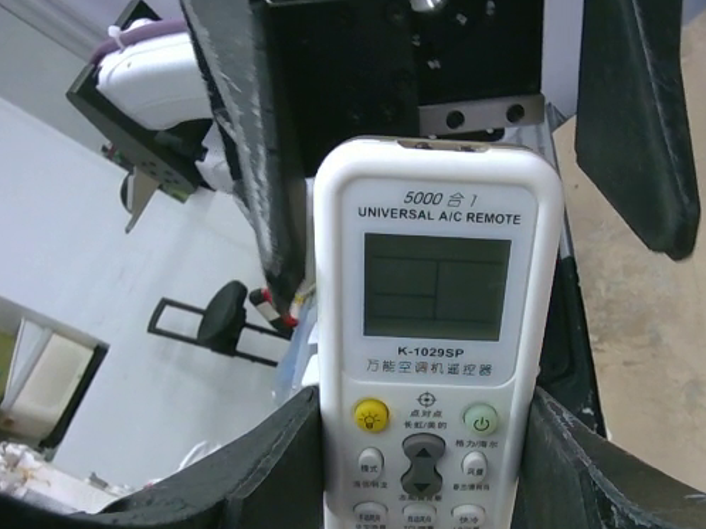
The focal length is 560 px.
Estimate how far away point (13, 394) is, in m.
2.072
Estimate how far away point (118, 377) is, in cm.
227.5
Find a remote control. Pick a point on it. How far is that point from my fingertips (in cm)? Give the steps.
Where the fingertips would meet: at (425, 396), depth ≈ 14.9 cm
Remote control: at (434, 392), depth ≈ 12.4 cm
Ahead = object depth - fingertip depth = 12.4 - 14.9 = -2.5 cm
Right of the fingertips ≈ 0.2 cm
Down from the fingertips ≈ -0.4 cm
Distance = √(ahead² + right² + down²) = √((-2.5)² + 0.2² + (-0.4)²) = 2.5 cm
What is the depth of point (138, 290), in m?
2.424
